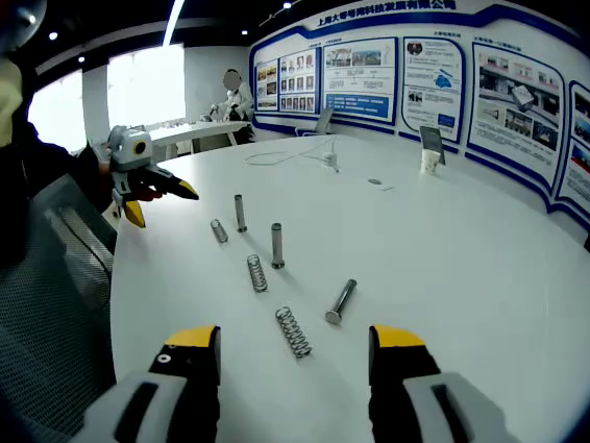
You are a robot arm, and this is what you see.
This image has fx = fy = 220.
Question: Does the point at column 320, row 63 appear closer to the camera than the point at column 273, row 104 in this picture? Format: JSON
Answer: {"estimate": true}

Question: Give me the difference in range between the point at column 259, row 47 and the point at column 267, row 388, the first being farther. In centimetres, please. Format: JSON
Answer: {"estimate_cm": 341.8}

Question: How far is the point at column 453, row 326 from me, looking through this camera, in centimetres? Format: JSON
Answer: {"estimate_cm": 17.4}

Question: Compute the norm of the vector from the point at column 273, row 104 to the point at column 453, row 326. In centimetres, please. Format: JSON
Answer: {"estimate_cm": 440.8}

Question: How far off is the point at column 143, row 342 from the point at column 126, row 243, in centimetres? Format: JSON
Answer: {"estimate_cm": 21.7}

